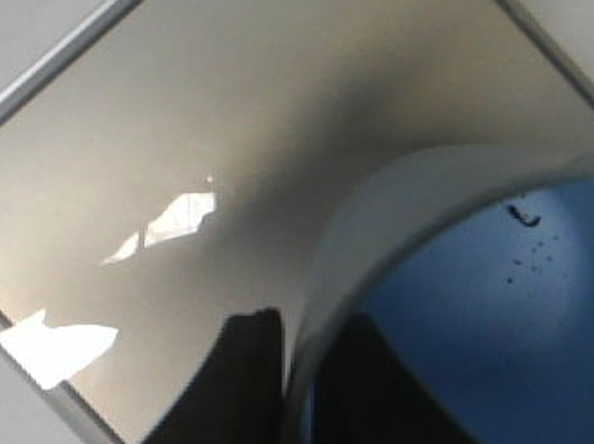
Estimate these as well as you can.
> How far does the surface at (266, 186) lie from the point of view of this shot?
About 19.9 centimetres
> Camera-to-surface at (235, 397) range?
About 9.8 centimetres
> Give me the range from the camera to the surface at (562, 417).
About 18.5 centimetres
> Please report the distance between the lens and the surface at (425, 118).
About 19.9 centimetres
> How far from the surface at (425, 118) is the surface at (567, 148)?
About 3.4 centimetres
